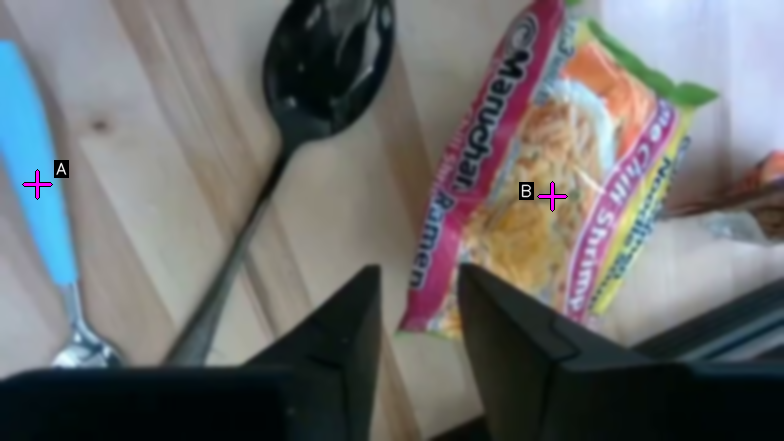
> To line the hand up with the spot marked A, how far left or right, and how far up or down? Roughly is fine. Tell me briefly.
That's 14 centimeters left and 2 centimeters up.
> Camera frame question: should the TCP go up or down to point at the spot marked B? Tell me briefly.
The gripper should go up.
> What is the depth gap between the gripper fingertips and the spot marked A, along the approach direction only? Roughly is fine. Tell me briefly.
4 centimeters more.
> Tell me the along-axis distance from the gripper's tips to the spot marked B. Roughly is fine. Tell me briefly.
Approximately 4 centimeters.
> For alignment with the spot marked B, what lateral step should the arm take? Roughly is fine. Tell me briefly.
Best guess: 5 centimeters right.
